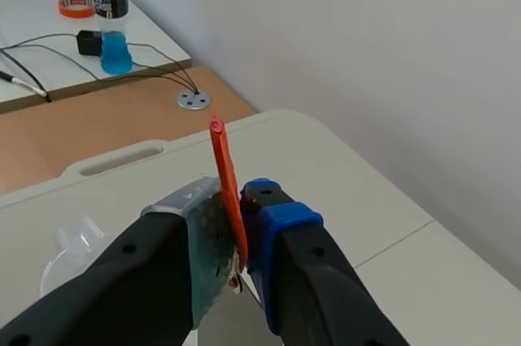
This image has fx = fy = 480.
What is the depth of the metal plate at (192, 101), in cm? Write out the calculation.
Physical size ≈ 7.4 cm
Edge pixels: (176, 99), (210, 99)
Apparent size = 210 - 176 = 34 px
Depth = focal length × physical size / apparent size = 480 × 7.4 / 34 = 104.5 cm
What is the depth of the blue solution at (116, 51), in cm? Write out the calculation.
Physical size ≈ 9.2 cm
Edge pixels: (116, 32), (116, 74)
Apparent size = 74 - 32 = 42 px
Depth = focal length × physical size / apparent size = 480 × 9.2 / 42 = 105.1 cm
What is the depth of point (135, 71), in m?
1.076
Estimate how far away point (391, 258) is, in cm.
52.4
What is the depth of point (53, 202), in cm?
51.1
